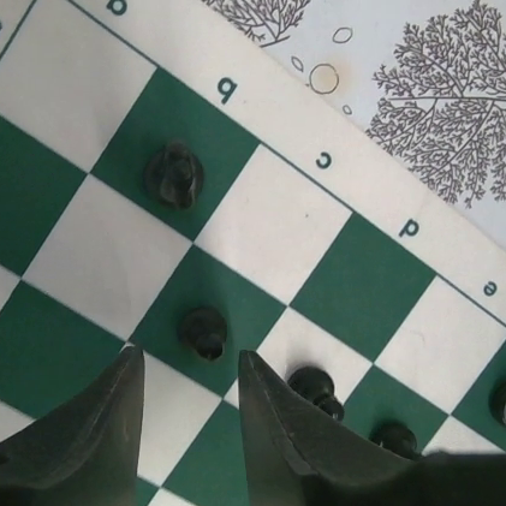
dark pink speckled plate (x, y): no dark pink speckled plate in this image
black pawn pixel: <203, 331>
